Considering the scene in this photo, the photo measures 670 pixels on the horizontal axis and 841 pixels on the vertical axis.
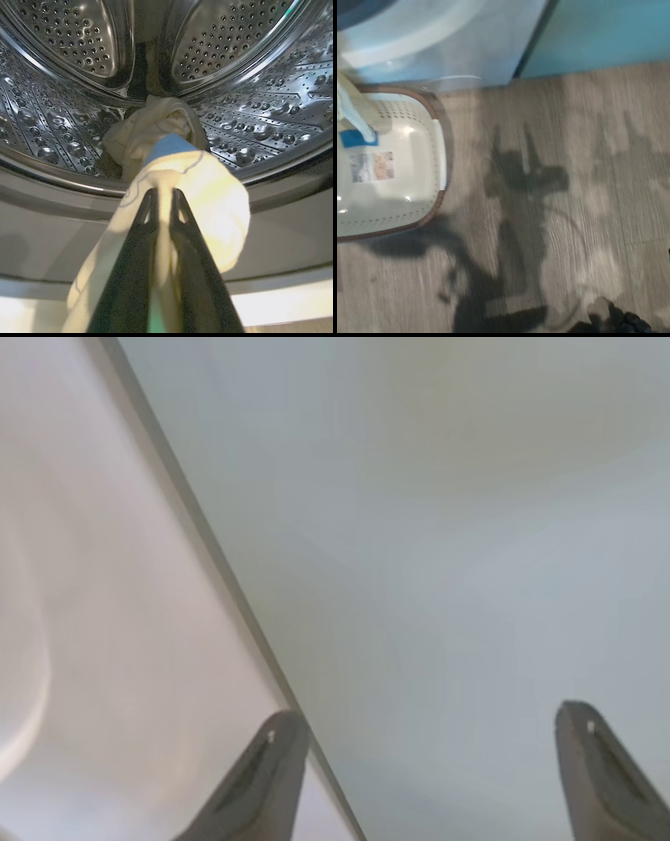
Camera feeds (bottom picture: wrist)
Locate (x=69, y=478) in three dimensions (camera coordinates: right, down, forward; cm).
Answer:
(-10.9, -4.5, 27.6)

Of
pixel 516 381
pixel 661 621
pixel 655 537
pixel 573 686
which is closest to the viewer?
pixel 516 381

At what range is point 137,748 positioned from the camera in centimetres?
38.3

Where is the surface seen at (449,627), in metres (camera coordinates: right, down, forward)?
(0.058, 0.020, 0.305)

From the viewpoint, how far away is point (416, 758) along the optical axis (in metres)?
0.369

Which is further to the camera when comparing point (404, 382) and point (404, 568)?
point (404, 568)

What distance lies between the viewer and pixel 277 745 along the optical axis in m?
0.096

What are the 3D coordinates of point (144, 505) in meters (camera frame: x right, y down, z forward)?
(-0.080, -0.035, 0.280)

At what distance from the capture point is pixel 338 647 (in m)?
0.319

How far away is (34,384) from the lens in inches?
9.95

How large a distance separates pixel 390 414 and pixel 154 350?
0.291ft

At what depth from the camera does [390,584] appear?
0.293 m

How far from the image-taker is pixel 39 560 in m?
0.304

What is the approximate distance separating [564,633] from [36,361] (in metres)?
0.255

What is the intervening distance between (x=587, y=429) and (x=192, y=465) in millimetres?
162

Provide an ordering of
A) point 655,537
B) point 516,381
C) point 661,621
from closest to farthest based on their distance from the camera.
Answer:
point 516,381, point 655,537, point 661,621

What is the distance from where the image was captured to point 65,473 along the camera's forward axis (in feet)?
0.900

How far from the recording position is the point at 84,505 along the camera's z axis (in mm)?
283

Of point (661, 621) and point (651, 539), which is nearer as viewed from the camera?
point (651, 539)

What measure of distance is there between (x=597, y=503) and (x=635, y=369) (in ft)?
0.185

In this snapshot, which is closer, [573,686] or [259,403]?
[259,403]

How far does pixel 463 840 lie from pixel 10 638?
31.7 centimetres

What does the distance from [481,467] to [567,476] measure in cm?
3.7
